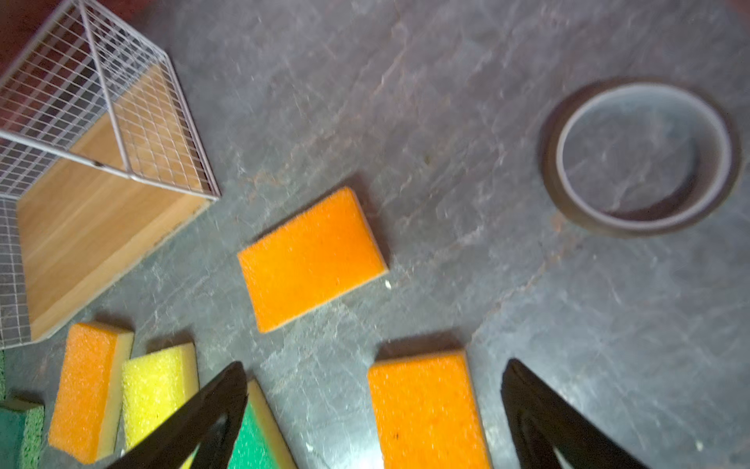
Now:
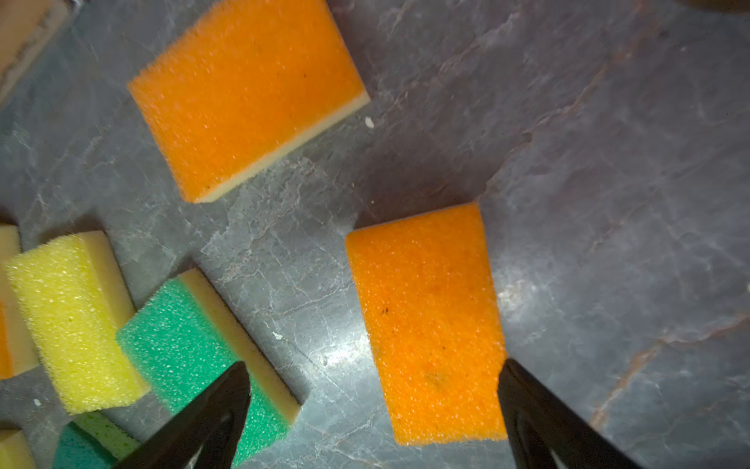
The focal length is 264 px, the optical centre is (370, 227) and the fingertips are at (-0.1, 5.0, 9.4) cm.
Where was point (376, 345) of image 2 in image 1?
[388, 466]
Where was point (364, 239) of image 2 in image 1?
[381, 374]
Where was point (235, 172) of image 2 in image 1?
[296, 314]
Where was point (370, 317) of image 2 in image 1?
[384, 441]
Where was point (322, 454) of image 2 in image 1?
out of view
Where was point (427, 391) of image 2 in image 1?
out of view
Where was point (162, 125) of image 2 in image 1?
[254, 281]
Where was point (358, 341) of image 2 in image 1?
[374, 460]
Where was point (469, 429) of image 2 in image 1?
out of view
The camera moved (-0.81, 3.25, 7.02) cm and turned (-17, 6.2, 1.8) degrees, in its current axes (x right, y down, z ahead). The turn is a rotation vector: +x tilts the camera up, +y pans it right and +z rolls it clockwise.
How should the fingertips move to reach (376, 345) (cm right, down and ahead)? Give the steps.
Match in image 1: (388, 466)
Lens distortion: small
Without the rotation = (388, 466) rotated by (17, -6.2, -1.8) degrees = (364, 350)
Shift in x = 364 - 376 = -12 px
Pixels from centre = 364 - 370 = -6 px
Depth = (focal length × move right - pixels from centre × move ahead) / shift = (264 × (-0.81) - (-6) × 7.02) / (-12) = (-213.84 - (-42.12)) / (-12) = -171.72 / (-12) = 14.3 cm
Right of the camera ≈ 0.3 cm
Down from the camera ≈ 6.0 cm
Offset = (right, down, depth) - fingertips = (0.3, 6.0, 14.3) - (-0.1, 5.0, 9.4) = (0.4, 1.0, 4.9) cm
Is that point where the fingertips would close? no
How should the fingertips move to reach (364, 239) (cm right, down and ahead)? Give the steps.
Match in image 1: (381, 374)
Lens distortion: small, but non-square pixels can throw off triangulation
Depth ≈ 13.3 cm
Right of the camera = (x - centre x) × depth / focal length = (364 - 370) × 13.3 / 264 = -0.3 cm
Down from the camera = (y - centre y) × depth / focal length = (239 - 227) × 13.3 / 264 = 0.6 cm
Offset = (right, down, depth) - fingertips = (-0.3, 0.6, 13.3) - (-0.1, 5.0, 9.4) = (-0.2, -4.4, 3.9) cm
Is that point where the fingertips would close? no
